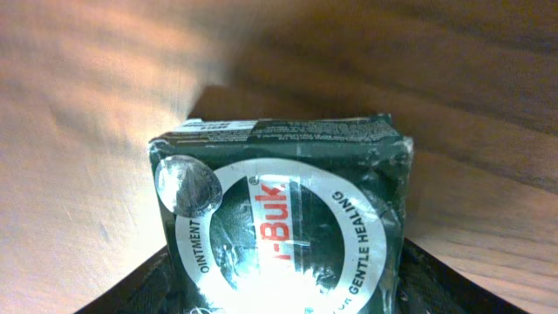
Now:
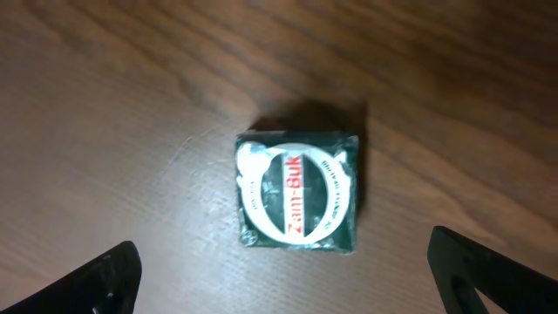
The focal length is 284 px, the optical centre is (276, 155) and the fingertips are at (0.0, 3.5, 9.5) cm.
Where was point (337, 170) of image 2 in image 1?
[366, 209]
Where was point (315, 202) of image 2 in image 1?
[318, 264]
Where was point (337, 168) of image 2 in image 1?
[366, 206]
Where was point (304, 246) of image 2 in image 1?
out of view
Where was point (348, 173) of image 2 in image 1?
[388, 215]
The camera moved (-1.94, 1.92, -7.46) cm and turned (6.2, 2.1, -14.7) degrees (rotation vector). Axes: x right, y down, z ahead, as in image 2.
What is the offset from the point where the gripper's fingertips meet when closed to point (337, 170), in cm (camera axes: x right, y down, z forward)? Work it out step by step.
Match in image 1: (366, 209)
Lens distortion: small
With the camera's turn undone = (366, 209) rotated by (-6.2, -2.1, 14.7) degrees = (336, 261)
Parallax in y = 261 − 170 = 91 px
Pixels from centre = 261 − 155 = 106 px
Depth = (focal length × move down − pixels from centre × move ahead) / parallax = (284 × 1.92 − 106 × (-7.46)) / 91 = (545.28 − (-790.76)) / 91 = 1336.04 / 91 = 14.7 cm
Right of the camera = (x − centre x) × depth / focal length = (337 − 276) × 14.7 / 284 = 3.2 cm
Down from the camera = (y − centre y) × depth / focal length = (170 − 155) × 14.7 / 284 = 0.8 cm
Offset = (right, down, depth) − fingertips = (3.2, 0.8, 14.7) − (0.0, 3.5, 9.5) = (3.2, -2.7, 5.2) cm
Between the fingers? no
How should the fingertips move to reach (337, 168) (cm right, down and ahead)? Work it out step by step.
Match in image 1: (366, 206)
Lens distortion: small
With the camera's turn undone = (366, 206) rotated by (-6.2, -2.1, 14.7) degrees = (337, 258)
Parallax in y = 258 − 168 = 90 px
Pixels from centre = 258 − 155 = 103 px
Depth = (focal length × move down − pixels from centre × move ahead) / parallax = (284 × 1.92 − 103 × (-7.46)) / 90 = (545.28 − (-768.38)) / 90 = 1313.66 / 90 = 14.6 cm
Right of the camera = (x − centre x) × depth / focal length = (337 − 276) × 14.6 / 284 = 3.1 cm
Down from the camera = (y − centre y) × depth / focal length = (168 − 155) × 14.6 / 284 = 0.7 cm
Offset = (right, down, depth) − fingertips = (3.1, 0.7, 14.6) − (0.0, 3.5, 9.5) = (3.1, -2.8, 5.1) cm
Between the fingers? no
